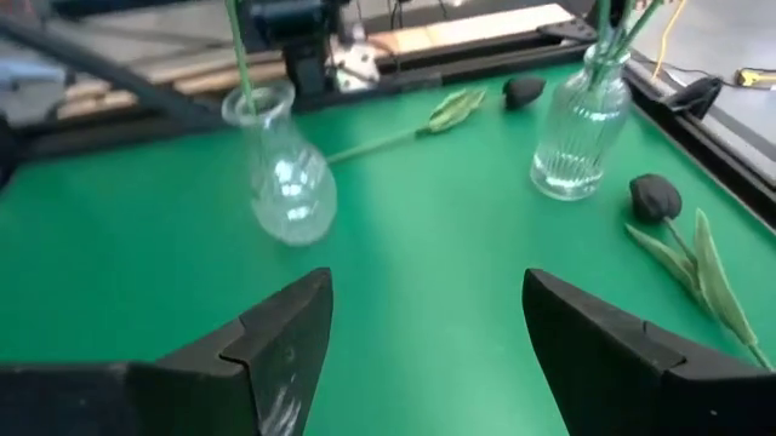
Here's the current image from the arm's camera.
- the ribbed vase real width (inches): 2.3
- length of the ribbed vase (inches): 4.9
